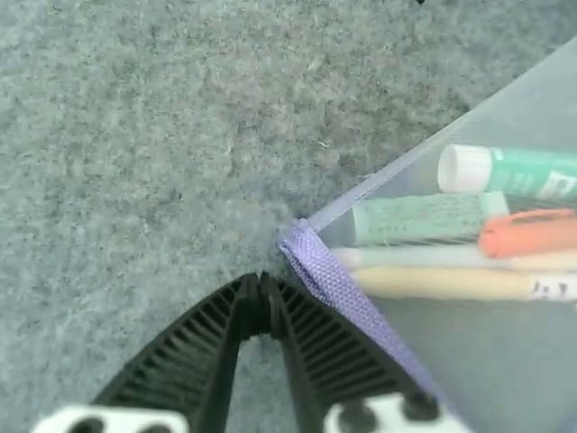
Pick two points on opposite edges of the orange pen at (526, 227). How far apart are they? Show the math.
Physical size ≈ 1.6 cm
Opposite edges: (525, 212), (530, 255)
Size in pixels = √((530 − 525)² + (255 − 212)²) = 43 px
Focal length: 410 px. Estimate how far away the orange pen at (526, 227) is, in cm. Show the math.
Depth = focal length × physical size ÷ size in pixels = 410 × 1.6 ÷ 43 = 15.3 cm
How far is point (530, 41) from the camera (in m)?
0.186
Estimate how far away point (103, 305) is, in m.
0.150
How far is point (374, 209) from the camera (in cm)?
15.6
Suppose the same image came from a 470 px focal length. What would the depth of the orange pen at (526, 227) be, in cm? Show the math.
Depth = focal length × physical size ÷ size in pixels = 470 × 1.6 ÷ 43 = 17.5 cm
